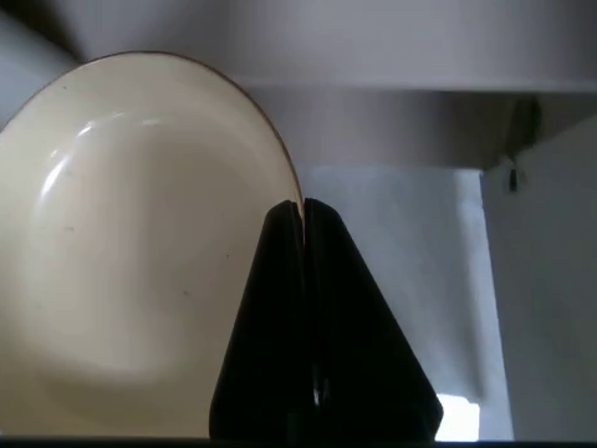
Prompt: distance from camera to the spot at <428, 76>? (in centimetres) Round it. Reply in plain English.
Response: In camera coordinates, the spot at <428, 76> has a depth of 29 cm.

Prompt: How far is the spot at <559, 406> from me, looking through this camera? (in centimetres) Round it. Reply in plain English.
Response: The distance between the lens and the spot at <559, 406> is 45 cm.

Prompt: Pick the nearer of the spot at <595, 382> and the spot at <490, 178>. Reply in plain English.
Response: Looking at the spot at <595, 382> and the spot at <490, 178>, the camera sits closer to the spot at <595, 382>.

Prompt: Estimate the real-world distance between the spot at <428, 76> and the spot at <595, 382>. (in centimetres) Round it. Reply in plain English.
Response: A straight line from the spot at <428, 76> to the spot at <595, 382> would be 33 cm long.

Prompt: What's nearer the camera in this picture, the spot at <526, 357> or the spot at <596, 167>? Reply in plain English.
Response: Comparing how far the spot at <526, 357> and the spot at <596, 167> are from the camera, the nearer is the spot at <596, 167>.

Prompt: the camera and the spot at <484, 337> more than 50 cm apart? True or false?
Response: true

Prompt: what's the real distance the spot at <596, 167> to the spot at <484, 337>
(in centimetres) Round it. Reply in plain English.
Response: Between the spot at <596, 167> and the spot at <484, 337>, the distance is 39 cm.

